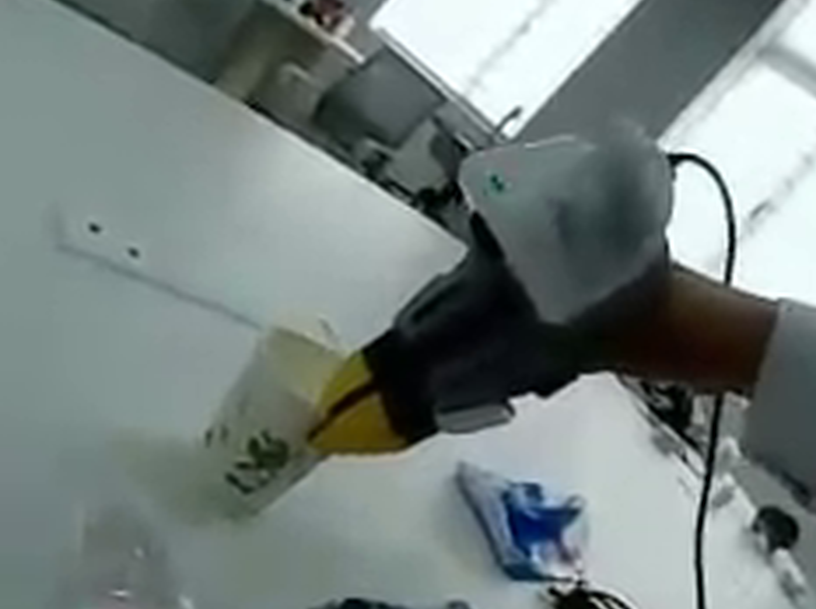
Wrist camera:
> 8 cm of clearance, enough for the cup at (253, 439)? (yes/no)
Yes
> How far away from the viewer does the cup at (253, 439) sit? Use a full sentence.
Measured from the camera, the cup at (253, 439) is 0.358 m away.
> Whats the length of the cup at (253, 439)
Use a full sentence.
Measured end to end, the cup at (253, 439) is approximately 0.099 m.
